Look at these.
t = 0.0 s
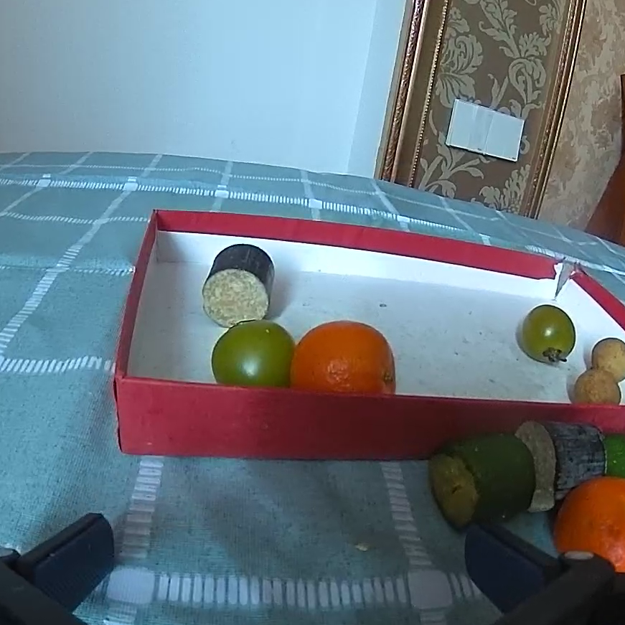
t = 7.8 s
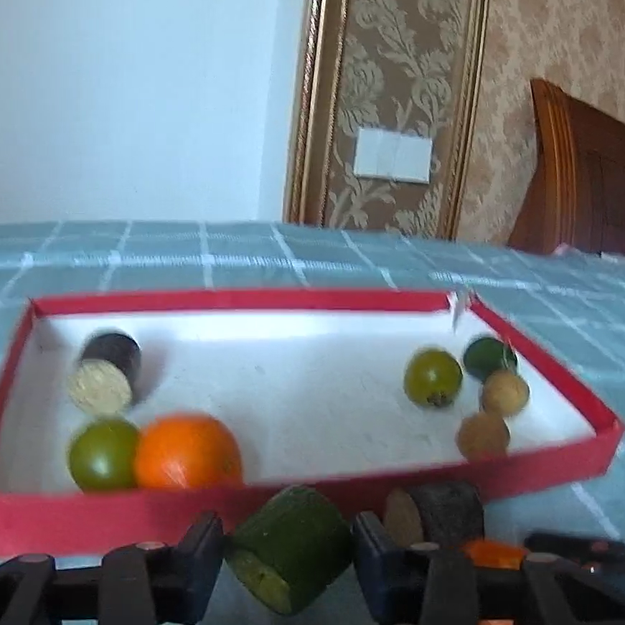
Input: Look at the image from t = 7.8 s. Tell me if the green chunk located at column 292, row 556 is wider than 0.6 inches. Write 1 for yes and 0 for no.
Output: 1
